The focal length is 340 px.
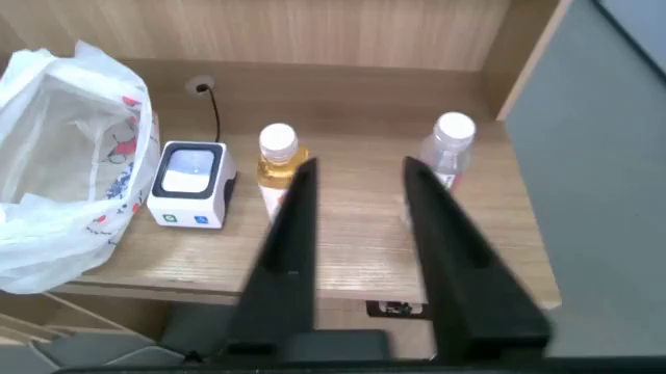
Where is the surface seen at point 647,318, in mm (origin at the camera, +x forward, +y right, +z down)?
(1218, 1123, 480)

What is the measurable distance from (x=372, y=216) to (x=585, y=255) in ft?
4.165

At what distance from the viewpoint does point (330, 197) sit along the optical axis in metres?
0.539

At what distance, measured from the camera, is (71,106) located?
1.837ft

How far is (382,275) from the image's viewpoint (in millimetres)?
471

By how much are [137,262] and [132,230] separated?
0.053m

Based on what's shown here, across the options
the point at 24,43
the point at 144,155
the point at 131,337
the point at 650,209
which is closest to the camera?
the point at 144,155

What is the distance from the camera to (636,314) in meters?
1.224

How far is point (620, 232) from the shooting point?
1.410 m

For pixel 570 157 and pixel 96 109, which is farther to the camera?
pixel 570 157

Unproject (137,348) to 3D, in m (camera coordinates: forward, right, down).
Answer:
(1.028, -0.603, 0.502)

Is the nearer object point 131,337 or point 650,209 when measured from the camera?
point 131,337

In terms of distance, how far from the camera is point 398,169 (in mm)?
571

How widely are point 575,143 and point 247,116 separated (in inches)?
67.05

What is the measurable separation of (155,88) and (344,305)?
55.4 centimetres

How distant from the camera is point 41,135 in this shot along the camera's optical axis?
0.542 meters

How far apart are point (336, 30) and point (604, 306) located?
1361 millimetres

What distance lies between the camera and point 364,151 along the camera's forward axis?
1.952 feet

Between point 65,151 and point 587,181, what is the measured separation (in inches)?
74.29

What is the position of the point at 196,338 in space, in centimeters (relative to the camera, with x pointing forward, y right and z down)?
(107.8, -44.3, 49.1)

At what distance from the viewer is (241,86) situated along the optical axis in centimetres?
68.0

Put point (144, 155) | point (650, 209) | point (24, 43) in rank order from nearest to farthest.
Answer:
point (144, 155)
point (24, 43)
point (650, 209)

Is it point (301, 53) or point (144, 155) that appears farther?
point (301, 53)
